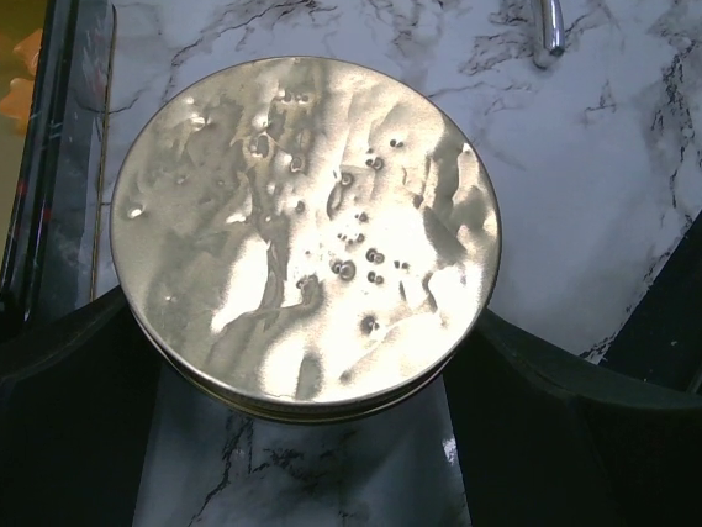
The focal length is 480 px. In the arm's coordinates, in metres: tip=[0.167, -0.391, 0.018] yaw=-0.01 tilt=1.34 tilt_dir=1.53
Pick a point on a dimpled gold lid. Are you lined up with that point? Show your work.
Dimpled gold lid: pixel (306, 217)
Going straight down, the gripper lands at: (312, 297)
Error right in the picture ≈ -0.007 m
Error up in the picture ≈ -0.002 m
Picture right, in the arm's axes = (cos(yaw), sin(yaw)) = (cos(-0.01), sin(-0.01)) = (1.000, -0.010)
Picture up, in the arm's axes = (-sin(yaw), cos(yaw)) = (0.010, 1.000)
Move = error right · picture right + error up · picture up = -0.007 · (1.000, -0.010) + (-0.002) · (0.010, 1.000) = (-0.007, -0.002) m
Target = tip + move = (0.167, -0.391) + (-0.007, -0.002) = (0.160, -0.393) m
Length of the move = √((-0.007)² + (-0.002)²) = 0.007 m
Lined up (within 0.02 m)? 0.007 < 0.02, so yes
